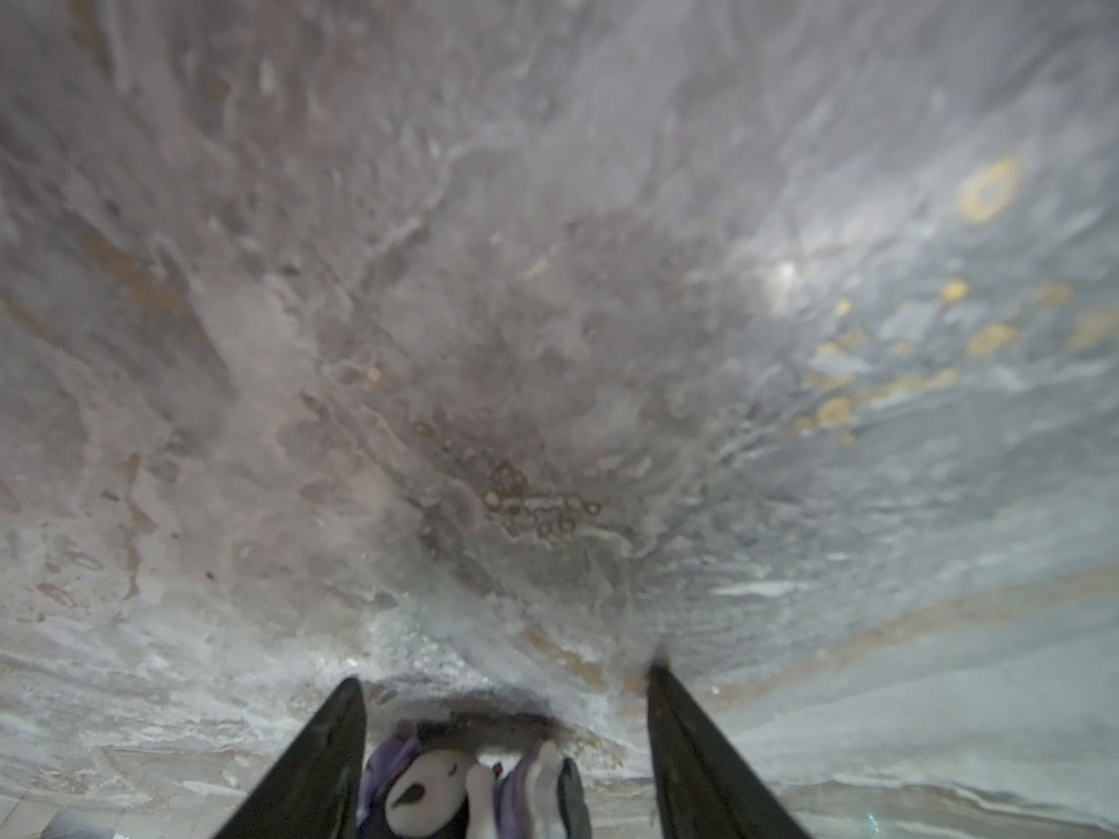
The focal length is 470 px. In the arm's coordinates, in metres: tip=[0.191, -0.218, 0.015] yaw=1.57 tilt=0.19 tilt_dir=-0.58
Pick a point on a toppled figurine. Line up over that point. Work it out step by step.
Toppled figurine: at (450, 792)
Spot straight below the gripper: (510, 673)
Gap right in the image ≈ -0.012 m
Gap up in the image ≈ -0.025 m
Image right, in the arm's axes = (cos(yaw), sin(yaw)) = (cos(1.57), sin(1.57)) = (0.001, 1.000)
Image up, in the arm's axes = (-sin(yaw), cos(yaw)) = (-1.000, 0.001)
Move = gap right × image right + gap up × image up = -0.012 × (0.001, 1.000) + (-0.025) × (-1.000, 0.001) = (0.025, -0.012) m
Goal = tip + move = (0.191, -0.218) + (0.025, -0.012) = (0.216, -0.230) m
Distance to move = √(0.025² + (-0.012)²) = 0.028 m
Lined up to begin with (within 0.02 m)? 0.028 ≥ 0.02, so no
